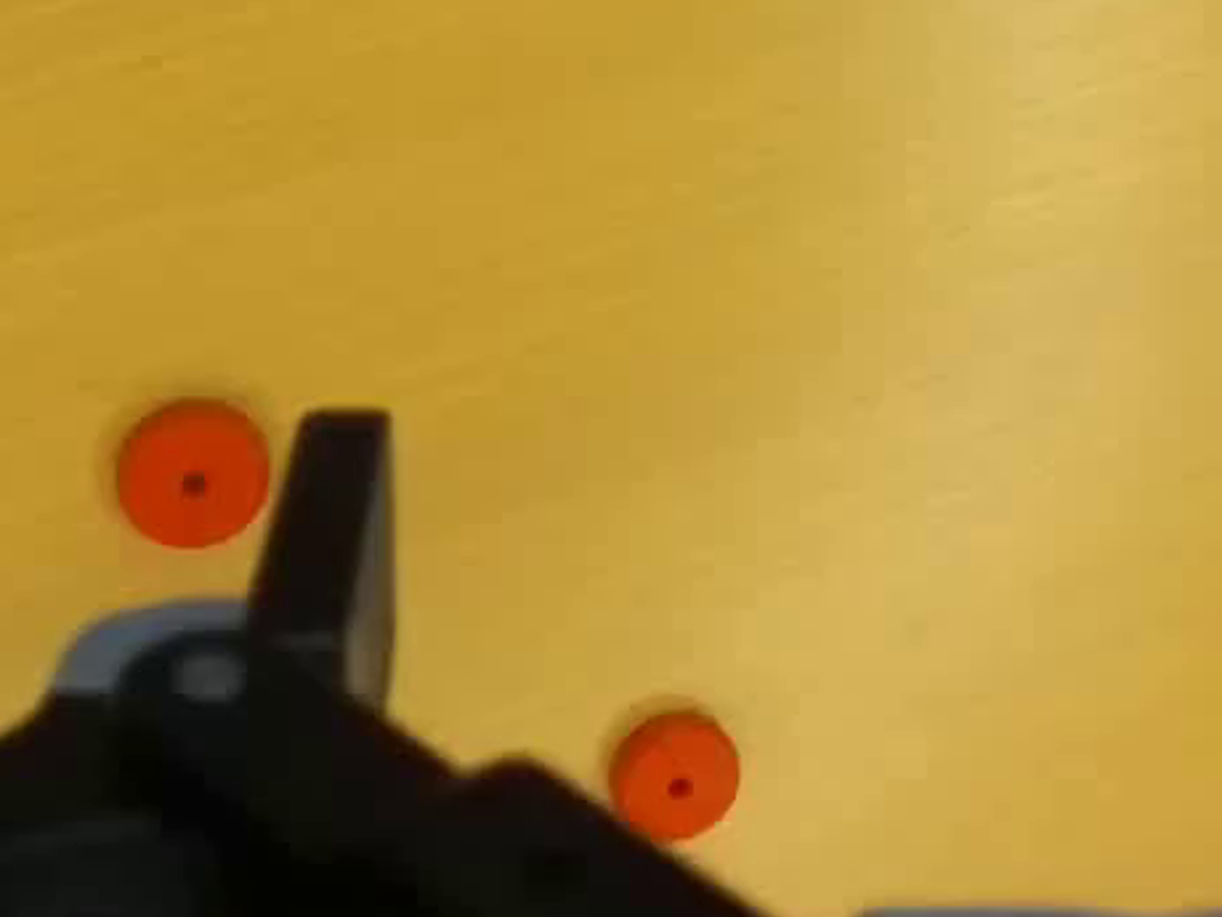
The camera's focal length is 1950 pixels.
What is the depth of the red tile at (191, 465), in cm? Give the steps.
Physical span ≈ 3.9 cm
Edges: (191, 397), (191, 548)
Span in pixels = 548 - 397 = 151 px
Depth = focal length · physical span / span in pixels = 1950 · 3.9 / 151 = 50.4 cm
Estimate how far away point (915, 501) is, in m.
0.546
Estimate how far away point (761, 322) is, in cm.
51.6
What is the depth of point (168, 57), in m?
0.454
